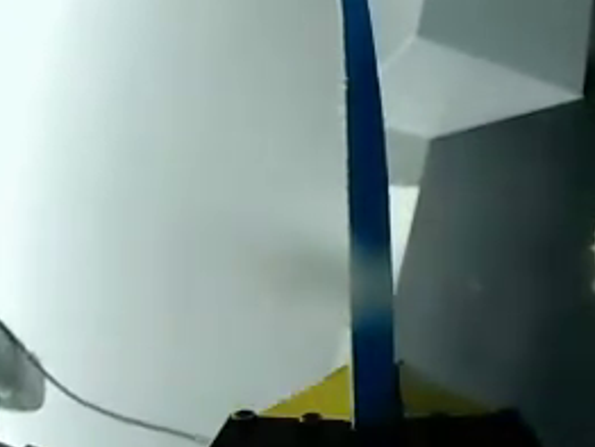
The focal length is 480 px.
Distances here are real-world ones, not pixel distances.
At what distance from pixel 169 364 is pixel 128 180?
60.4 cm

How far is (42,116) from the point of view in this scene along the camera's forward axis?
4.720 ft

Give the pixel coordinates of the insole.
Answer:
(364,296)

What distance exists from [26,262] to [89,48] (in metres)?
0.740

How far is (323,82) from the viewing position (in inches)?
58.01

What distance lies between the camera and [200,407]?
5.003 ft

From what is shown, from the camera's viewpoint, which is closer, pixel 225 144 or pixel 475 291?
pixel 475 291

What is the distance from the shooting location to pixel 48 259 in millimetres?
1471

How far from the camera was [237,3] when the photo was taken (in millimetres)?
1435

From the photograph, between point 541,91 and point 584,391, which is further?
point 541,91

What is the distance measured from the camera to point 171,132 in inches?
57.69

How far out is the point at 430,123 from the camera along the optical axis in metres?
0.557

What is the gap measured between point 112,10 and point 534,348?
5.216 feet

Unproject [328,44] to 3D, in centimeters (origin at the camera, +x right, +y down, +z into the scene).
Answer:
(8.6, -57.1, 146.1)

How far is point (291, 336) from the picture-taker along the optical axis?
1.529 meters

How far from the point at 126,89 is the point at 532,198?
138.3 centimetres

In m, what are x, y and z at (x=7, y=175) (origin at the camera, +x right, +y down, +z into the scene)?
(-1.014, -0.147, 1.446)

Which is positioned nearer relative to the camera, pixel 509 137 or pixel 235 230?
pixel 509 137
